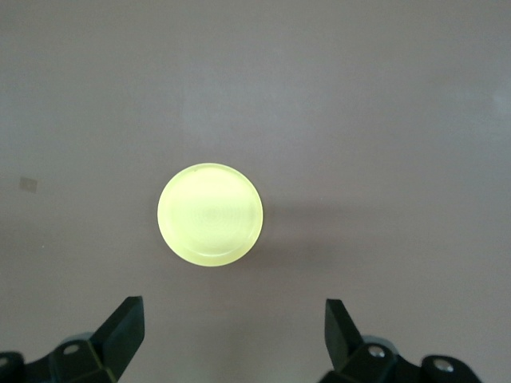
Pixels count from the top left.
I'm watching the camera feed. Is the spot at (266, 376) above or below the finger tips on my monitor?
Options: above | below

below

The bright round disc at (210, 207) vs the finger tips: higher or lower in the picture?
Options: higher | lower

higher

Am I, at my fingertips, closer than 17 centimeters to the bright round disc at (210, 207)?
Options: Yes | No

No

